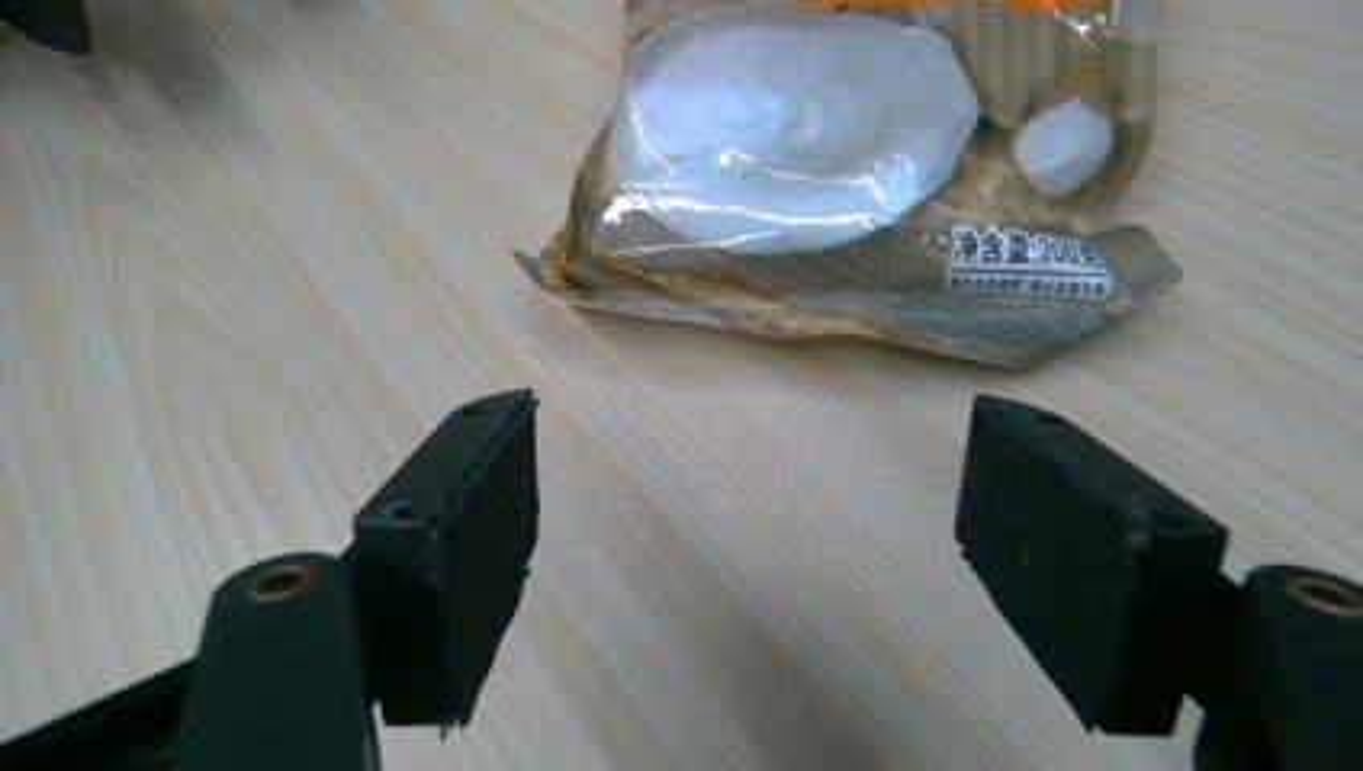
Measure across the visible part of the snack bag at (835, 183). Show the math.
Physical size ≈ 13.3 cm
Edge pixels: (577, 183), (1126, 183)
Size in pixels = 1126 - 577 = 549 px
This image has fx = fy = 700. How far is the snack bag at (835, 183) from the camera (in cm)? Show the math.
Distance from the camera = focal length × physical size / size in pixels = 700 × 13.3 / 549 = 17.0 cm
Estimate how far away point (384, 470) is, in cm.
16.3
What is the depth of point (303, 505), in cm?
16.1
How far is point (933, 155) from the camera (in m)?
0.162
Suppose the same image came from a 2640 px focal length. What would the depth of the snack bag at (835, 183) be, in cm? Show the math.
Distance from the camera = focal length × physical size / size in pixels = 2640 × 13.3 / 549 = 64.0 cm
